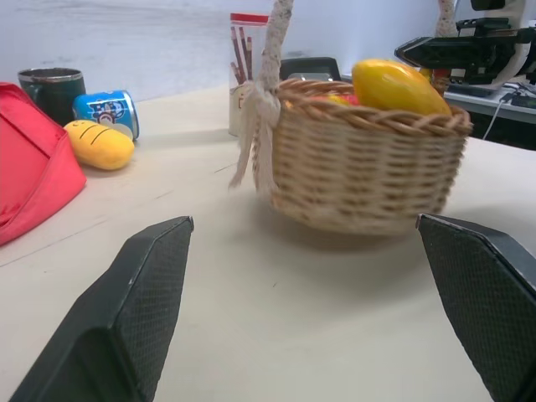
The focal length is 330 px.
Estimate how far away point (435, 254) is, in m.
0.09
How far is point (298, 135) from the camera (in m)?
0.25
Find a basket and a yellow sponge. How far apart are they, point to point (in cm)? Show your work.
Basket: at (345, 169), depth ≈ 24.7 cm
Yellow sponge: at (101, 146), depth ≈ 40.1 cm
Gap in the image plane ≈ 26.4 cm
Depth gap = 40.1 − 24.7 = 15.4 cm
Straight-line distance = √(gap in the image plane² + depth gap²) = √(26.4² + 15.4²) = 30.6 cm
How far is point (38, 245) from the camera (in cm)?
29.3
